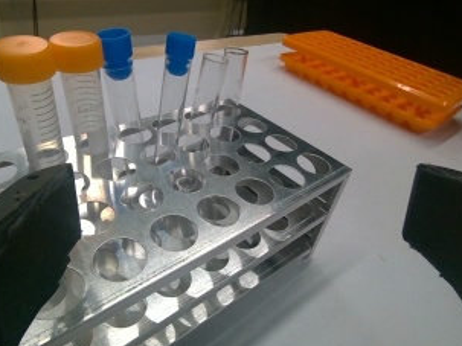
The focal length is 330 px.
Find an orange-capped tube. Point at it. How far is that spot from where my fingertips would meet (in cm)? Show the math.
Where the fingertips would meet: pixel (233, 191), depth ≈ 11.4 cm
Orange-capped tube: pixel (77, 48), depth ≈ 13.0 cm
Ahead = object depth − fingertip depth = 13.0 − 11.4 = 1.6 cm
Right of the fingertips ≈ -6.0 cm
Down from the fingertips ≈ -5.5 cm
Straight-line distance = √(ahead² + right² + down²) = √(1.6² + (-6.0)² + (-5.5)²) = 8.3 cm
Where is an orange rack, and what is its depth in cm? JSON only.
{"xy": [413, 95], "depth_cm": 38.3}
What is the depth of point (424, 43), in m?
1.034
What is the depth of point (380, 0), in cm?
112.5
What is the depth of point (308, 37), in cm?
51.4
